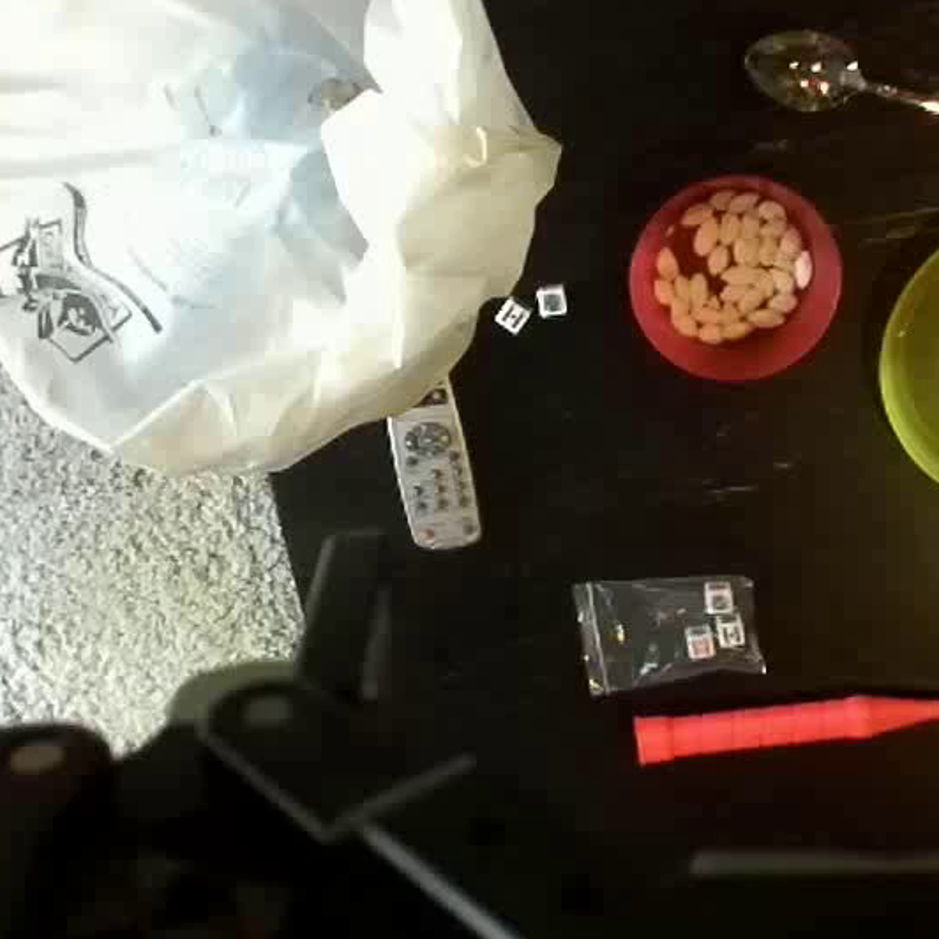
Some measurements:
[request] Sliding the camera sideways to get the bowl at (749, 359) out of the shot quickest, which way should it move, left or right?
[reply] left
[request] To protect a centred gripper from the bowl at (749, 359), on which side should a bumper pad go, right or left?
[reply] right
